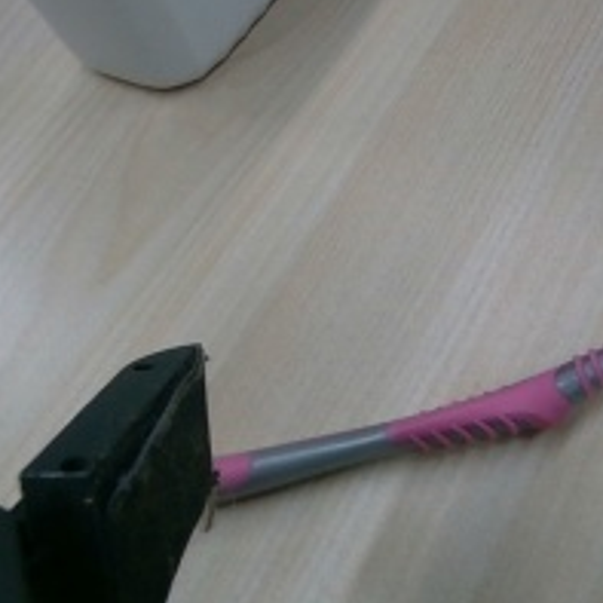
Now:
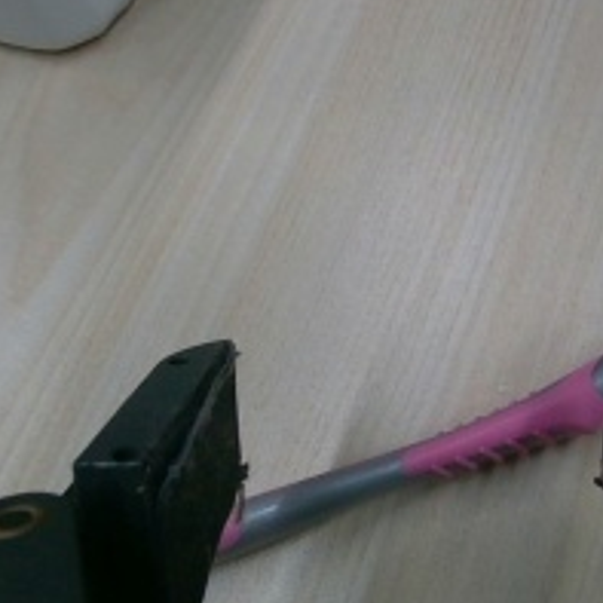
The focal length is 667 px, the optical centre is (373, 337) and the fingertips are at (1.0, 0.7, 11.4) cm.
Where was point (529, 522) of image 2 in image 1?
[489, 497]
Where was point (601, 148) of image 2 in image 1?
[597, 197]
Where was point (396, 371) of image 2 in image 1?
[398, 365]
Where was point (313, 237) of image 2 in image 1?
[347, 251]
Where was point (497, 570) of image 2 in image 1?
[458, 534]
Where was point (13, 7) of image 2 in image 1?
[134, 51]
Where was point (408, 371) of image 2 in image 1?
[408, 365]
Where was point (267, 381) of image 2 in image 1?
[292, 362]
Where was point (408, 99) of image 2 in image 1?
[441, 146]
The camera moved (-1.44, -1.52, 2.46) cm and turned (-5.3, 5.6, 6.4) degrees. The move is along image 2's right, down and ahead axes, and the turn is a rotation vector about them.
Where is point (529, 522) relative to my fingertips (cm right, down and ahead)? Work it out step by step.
Same point in image 1: (489, 497)
Lens distortion: small
Without the rotation = (489, 497) rotated by (5.3, -5.6, -6.4) degrees = (435, 422)
Disparity in y = 422 − 522 = -100 px
Pixels from centre = 422 − 337 = 85 px
Depth = (focal length × move down − pixels from centre × move ahead) / disparity = (667 × (-1.52) − 85 × 2.46) / (-100) = (-1013.84 − 209.1) / (-100) = -1222.94 / (-100) = 12.2 cm
Right of the camera = (x − centre x) × depth / focal length = (529 − 373) × 12.2 / 667 = 2.9 cm
Down from the camera = (y − centre y) × depth / focal length = (522 − 337) × 12.2 / 667 = 3.4 cm
Offset = (right, down, depth) − fingertips = (2.9, 3.4, 12.2) − (1.0, 0.7, 11.4) = (1.9, 2.7, 0.8) cm
Between the fingers? no
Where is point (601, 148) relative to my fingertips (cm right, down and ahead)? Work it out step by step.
Same point in image 1: (597, 197)
Lens distortion: small
Without the rotation = (597, 197) rotated by (5.3, -5.6, -6.4) degrees = (511, 115)
Disparity in x = 511 − 601 = -90 px
Pixels from centre = 511 − 373 = 138 px
Depth = (focal length × move right − pixels from centre × move ahead) / disparity = (667 × (-1.44) − 138 × 2.46) / (-90) = (-960.48 − 339.48) / (-90) = -1299.96 / (-90) = 14.4 cm
Right of the camera = (x − centre x) × depth / focal length = (601 − 373) × 14.4 / 667 = 4.9 cm
Down from the camera = (y − centre y) × depth / focal length = (148 − 337) × 14.4 / 667 = -4.1 cm
Offset = (right, down, depth) − fingertips = (4.9, -4.1, 14.4) − (1.0, 0.7, 11.4) = (3.9, -4.8, 3.0) cm
Between the fingers? no
